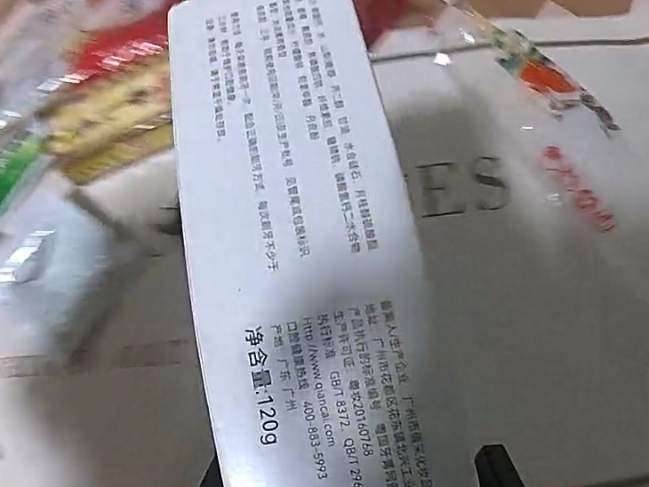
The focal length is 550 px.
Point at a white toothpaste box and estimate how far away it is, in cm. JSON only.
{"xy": [348, 464], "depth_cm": 9.5}
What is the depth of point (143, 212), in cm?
26.2
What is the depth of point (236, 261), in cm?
9.9
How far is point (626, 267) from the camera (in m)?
0.21
